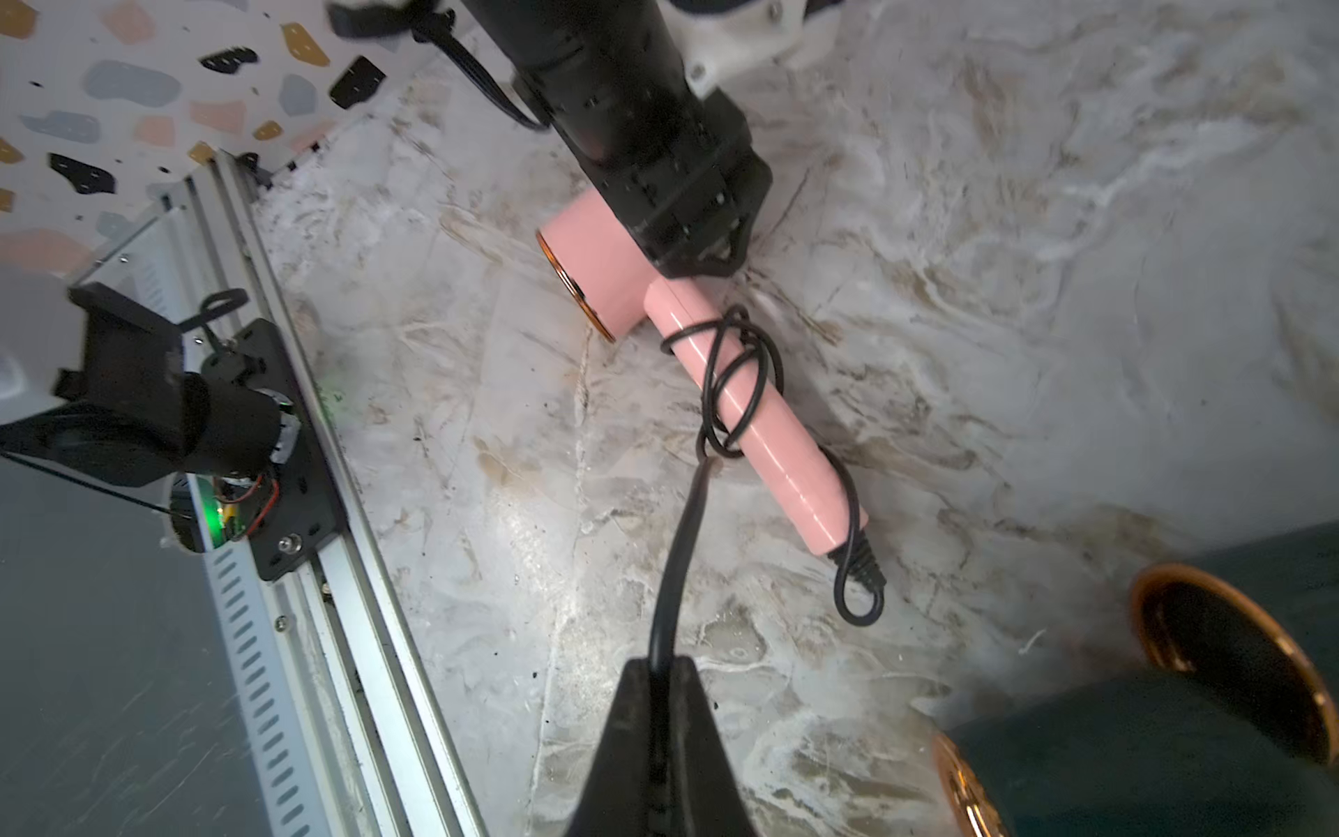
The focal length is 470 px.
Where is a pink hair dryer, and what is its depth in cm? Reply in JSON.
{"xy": [621, 291], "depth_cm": 25.9}
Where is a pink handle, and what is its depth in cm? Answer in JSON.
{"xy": [792, 466], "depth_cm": 24.6}
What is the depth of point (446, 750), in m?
0.289
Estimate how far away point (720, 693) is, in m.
0.265
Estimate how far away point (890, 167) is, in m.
0.319
